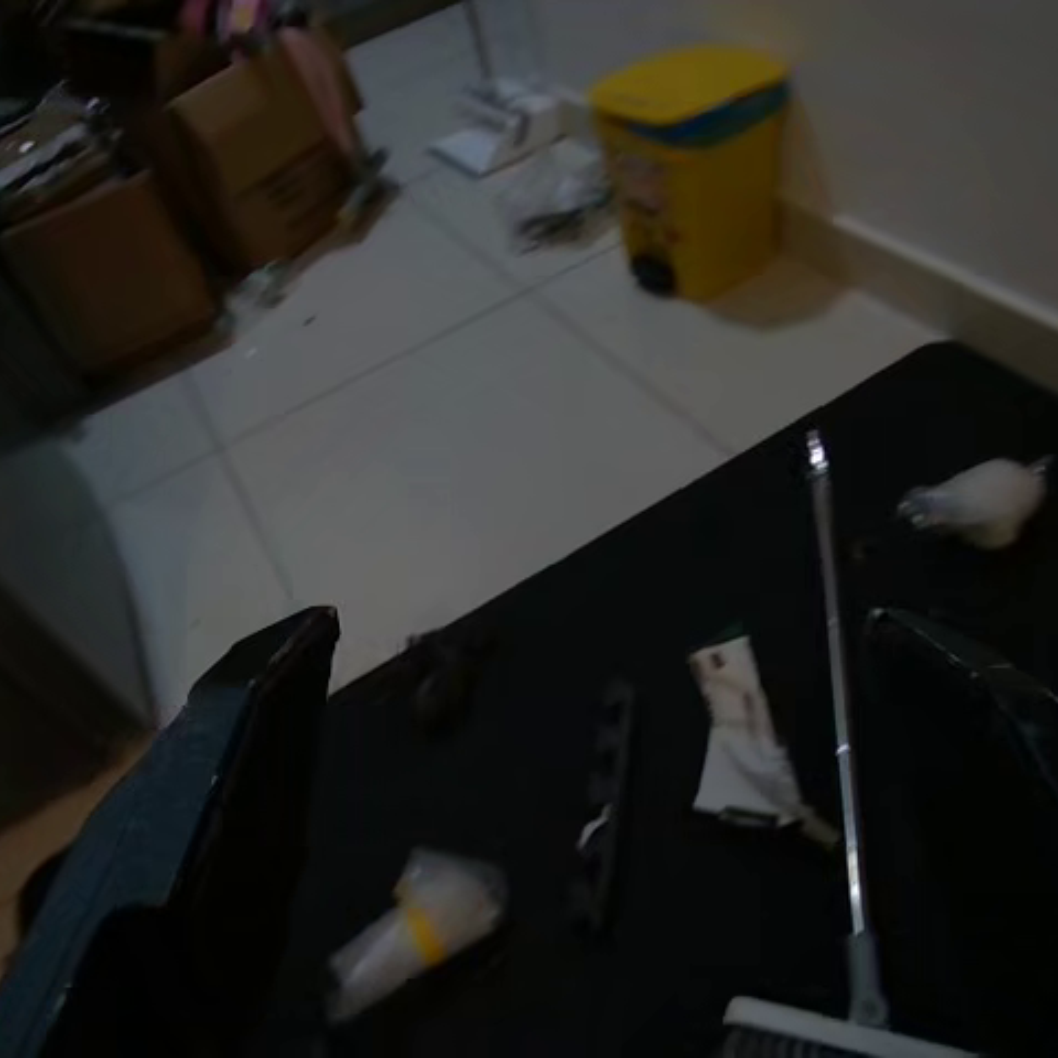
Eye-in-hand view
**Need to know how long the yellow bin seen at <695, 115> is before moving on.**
26.9 cm

